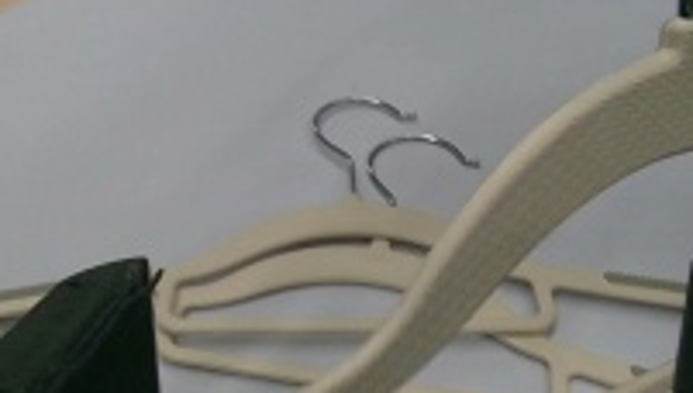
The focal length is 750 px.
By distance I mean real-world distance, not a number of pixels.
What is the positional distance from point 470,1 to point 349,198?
0.192 meters

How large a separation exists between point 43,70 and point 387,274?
0.235 metres

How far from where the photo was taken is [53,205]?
33.7 cm

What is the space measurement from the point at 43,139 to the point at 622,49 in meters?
0.318

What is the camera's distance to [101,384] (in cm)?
7.9

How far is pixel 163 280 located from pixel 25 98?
159 millimetres

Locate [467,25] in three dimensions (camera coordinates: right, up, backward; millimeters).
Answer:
(71, 100, -453)

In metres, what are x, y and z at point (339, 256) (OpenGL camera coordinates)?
(-0.003, -0.026, -0.314)

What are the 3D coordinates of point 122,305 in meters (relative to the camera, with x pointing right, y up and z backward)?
(-0.026, -0.013, -0.086)

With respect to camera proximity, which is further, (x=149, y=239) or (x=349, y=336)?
(x=149, y=239)

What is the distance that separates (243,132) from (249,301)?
10.8 centimetres

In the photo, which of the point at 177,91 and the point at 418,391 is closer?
the point at 418,391

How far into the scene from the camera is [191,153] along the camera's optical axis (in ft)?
1.199

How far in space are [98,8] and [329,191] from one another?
0.704 feet

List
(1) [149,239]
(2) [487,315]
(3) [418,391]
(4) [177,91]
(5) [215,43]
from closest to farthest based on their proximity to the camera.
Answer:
(3) [418,391], (2) [487,315], (1) [149,239], (4) [177,91], (5) [215,43]

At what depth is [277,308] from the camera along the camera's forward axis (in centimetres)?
29.6

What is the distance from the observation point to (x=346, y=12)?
463 mm

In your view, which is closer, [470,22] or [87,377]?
[87,377]

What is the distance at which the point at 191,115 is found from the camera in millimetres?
388

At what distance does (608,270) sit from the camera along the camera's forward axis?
312 millimetres

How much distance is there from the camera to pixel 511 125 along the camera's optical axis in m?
0.384

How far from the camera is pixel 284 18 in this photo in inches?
17.94

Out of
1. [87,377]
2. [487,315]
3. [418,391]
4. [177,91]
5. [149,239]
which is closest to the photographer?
[87,377]
